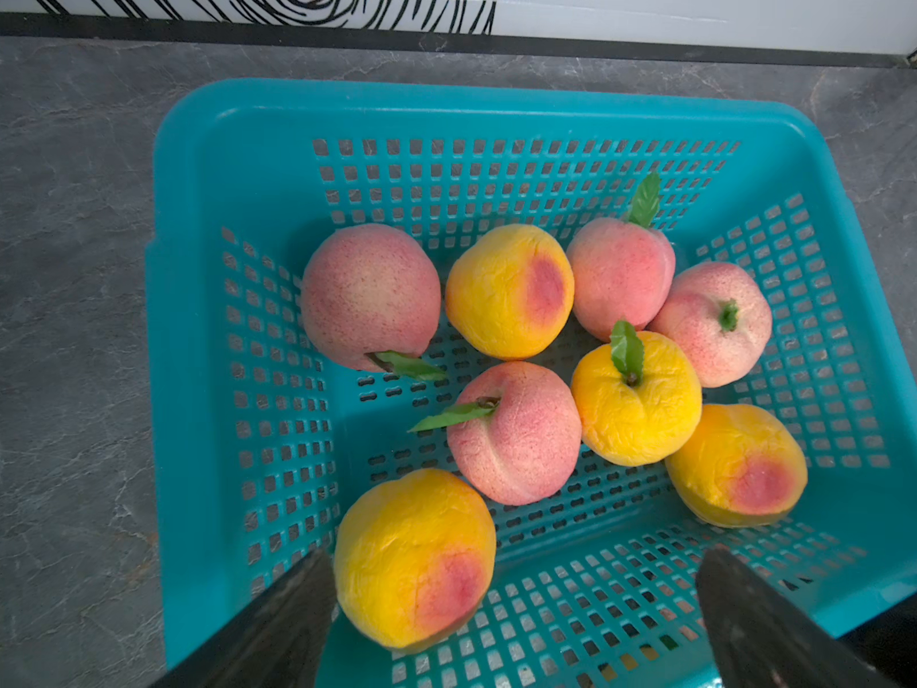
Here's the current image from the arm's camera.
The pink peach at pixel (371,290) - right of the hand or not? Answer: no
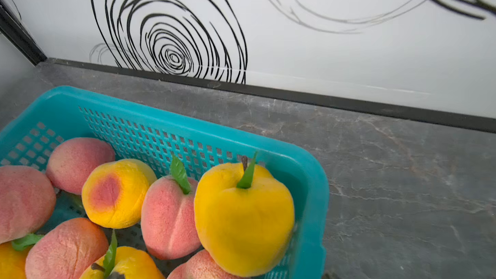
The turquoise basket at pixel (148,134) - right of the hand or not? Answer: no
